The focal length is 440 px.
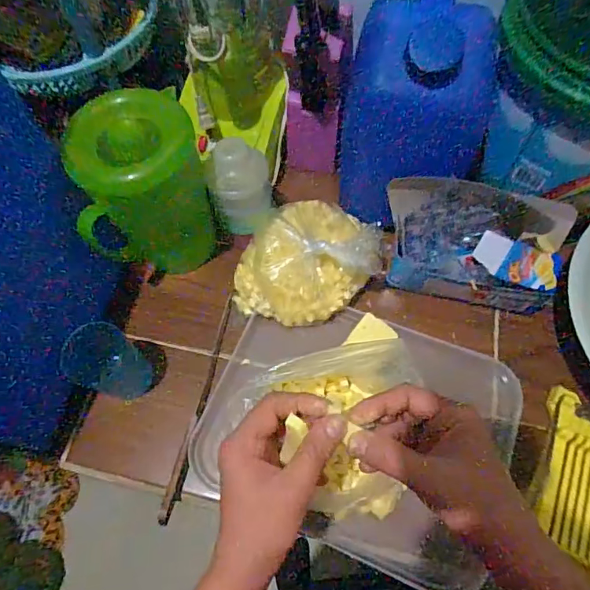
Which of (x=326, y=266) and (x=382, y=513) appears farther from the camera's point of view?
(x=326, y=266)

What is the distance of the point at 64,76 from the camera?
1.546ft

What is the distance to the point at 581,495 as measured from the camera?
0.422 metres

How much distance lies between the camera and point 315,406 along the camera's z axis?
0.996 ft

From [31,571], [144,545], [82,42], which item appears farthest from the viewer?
[144,545]

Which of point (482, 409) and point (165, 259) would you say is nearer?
point (482, 409)

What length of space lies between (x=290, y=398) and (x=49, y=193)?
0.373 m

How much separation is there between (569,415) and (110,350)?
0.503 m

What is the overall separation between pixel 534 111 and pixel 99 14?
0.461 metres

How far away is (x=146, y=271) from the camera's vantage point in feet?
1.833

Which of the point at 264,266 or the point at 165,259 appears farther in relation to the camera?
the point at 165,259

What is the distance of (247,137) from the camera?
592mm

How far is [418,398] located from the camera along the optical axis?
30.0 cm

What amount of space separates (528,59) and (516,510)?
0.431 m

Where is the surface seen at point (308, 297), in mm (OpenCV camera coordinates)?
(16, 3, 505)

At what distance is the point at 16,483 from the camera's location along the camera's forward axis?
42.5 cm

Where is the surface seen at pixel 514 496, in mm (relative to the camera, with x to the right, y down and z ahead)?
(214, 197, 430)

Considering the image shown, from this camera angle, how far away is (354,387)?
463mm

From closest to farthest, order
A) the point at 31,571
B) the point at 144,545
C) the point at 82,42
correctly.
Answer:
the point at 31,571
the point at 82,42
the point at 144,545

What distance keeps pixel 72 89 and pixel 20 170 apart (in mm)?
107

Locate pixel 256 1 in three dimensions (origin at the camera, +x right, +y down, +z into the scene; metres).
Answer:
(-0.044, -0.341, 0.513)

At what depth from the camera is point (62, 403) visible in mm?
473

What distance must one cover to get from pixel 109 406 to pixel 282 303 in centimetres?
22.4
